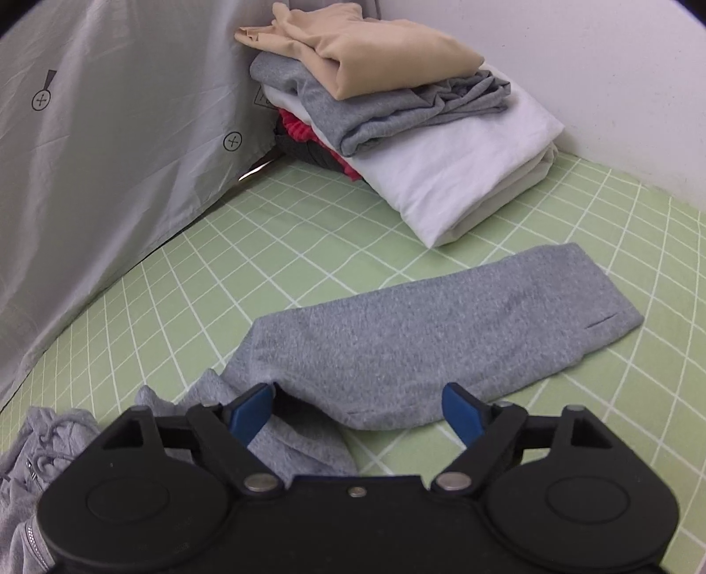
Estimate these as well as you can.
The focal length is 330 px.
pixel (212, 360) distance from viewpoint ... 25 cm
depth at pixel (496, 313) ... 21 cm
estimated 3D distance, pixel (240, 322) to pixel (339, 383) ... 12 cm
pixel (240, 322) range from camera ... 27 cm
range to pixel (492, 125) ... 28 cm
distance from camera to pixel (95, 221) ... 33 cm
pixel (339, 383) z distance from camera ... 20 cm
